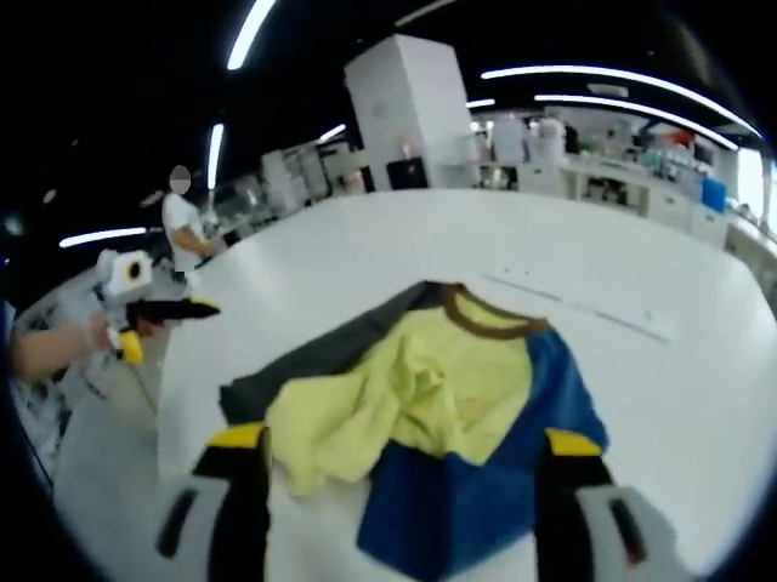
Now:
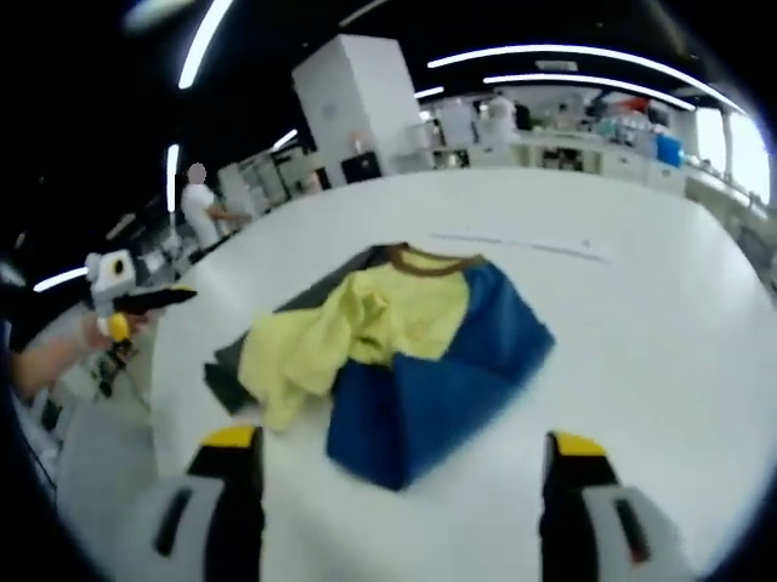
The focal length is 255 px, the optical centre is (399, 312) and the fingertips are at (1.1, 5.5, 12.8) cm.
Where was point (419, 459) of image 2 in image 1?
[460, 564]
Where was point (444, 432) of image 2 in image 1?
[489, 543]
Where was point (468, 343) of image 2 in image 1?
[525, 439]
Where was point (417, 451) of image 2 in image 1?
[459, 561]
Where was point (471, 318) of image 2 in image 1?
[532, 406]
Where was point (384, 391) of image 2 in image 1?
[428, 483]
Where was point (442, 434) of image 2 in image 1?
[486, 546]
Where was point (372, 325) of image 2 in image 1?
[421, 402]
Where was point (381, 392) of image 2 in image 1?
[425, 483]
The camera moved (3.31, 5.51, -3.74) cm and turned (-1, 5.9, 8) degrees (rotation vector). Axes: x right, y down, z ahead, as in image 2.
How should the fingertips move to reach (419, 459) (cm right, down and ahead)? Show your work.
Match in image 1: (460, 564)
Lens distortion: too large to triangulate
Depth by eye: about 13.4 cm
Right of the camera: about 1.2 cm
Down from the camera: about 8.8 cm
Offset = (right, down, depth) - fingertips = (1.2, 8.8, 13.4) - (1.1, 5.5, 12.8) = (0.1, 3.3, 0.6) cm
Between the fingers? no
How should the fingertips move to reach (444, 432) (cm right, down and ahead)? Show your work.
Match in image 1: (489, 543)
Lens distortion: too large to triangulate
Depth by eye: about 14.6 cm
Right of the camera: about 2.9 cm
Down from the camera: about 7.5 cm
Offset = (right, down, depth) - fingertips = (2.9, 7.5, 14.6) - (1.1, 5.5, 12.8) = (1.8, 2.0, 1.8) cm
Between the fingers? no
